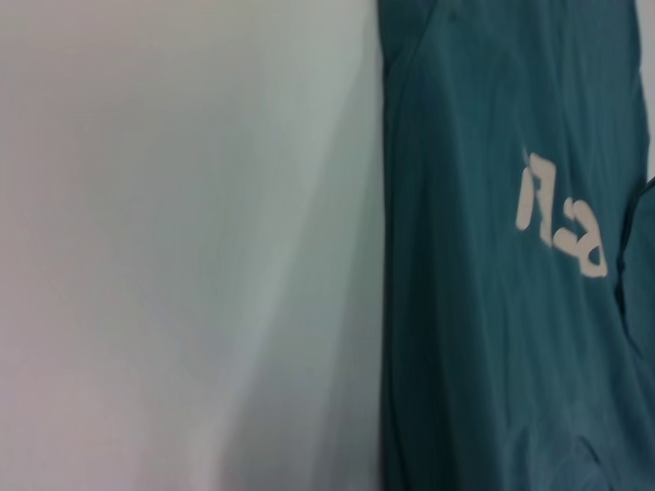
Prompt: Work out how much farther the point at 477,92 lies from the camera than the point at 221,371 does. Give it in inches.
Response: 4.9 inches

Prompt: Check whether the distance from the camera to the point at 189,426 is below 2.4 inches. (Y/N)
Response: N

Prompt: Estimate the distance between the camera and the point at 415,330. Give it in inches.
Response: 9.0 inches

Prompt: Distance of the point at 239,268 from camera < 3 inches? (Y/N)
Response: N

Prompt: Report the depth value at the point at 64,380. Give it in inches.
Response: 4.9 inches

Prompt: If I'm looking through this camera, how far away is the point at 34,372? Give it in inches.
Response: 4.7 inches

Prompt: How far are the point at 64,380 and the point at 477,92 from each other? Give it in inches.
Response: 8.7 inches

